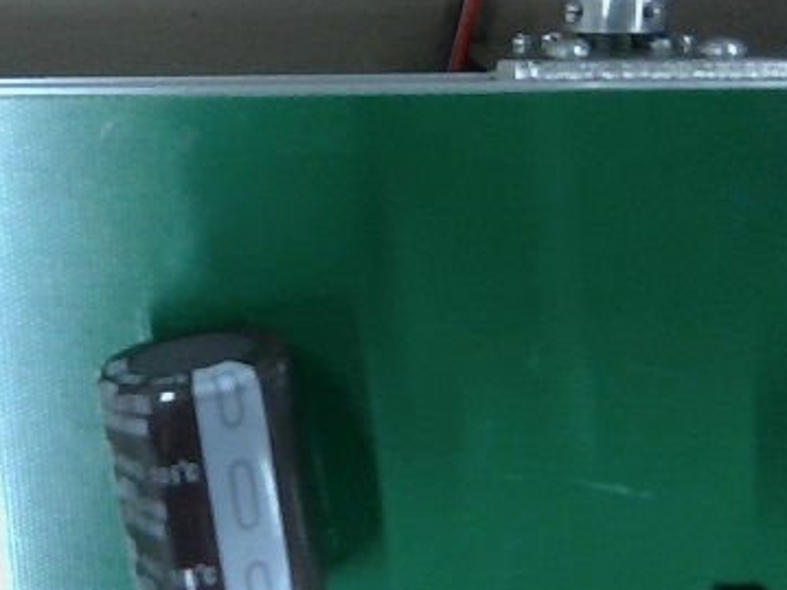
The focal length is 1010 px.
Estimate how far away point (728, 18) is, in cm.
21.7
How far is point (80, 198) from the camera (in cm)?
16.7
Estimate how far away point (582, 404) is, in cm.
17.0
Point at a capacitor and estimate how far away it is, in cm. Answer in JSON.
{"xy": [196, 406], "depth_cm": 15.0}
